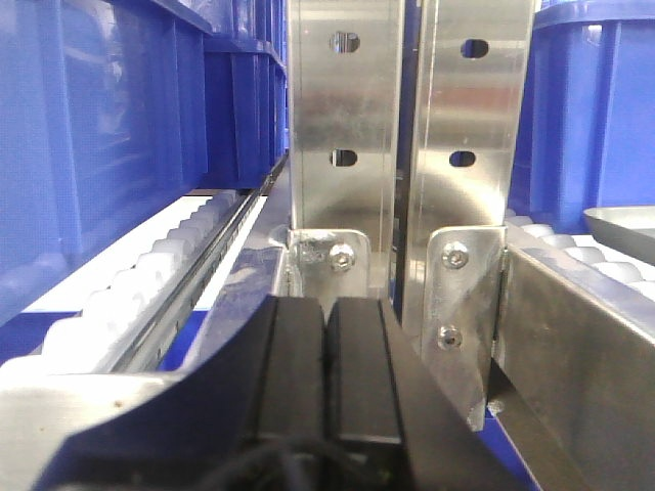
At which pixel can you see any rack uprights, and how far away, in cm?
(344,124), 22 cm
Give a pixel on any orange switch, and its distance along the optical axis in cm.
orange switch not visible
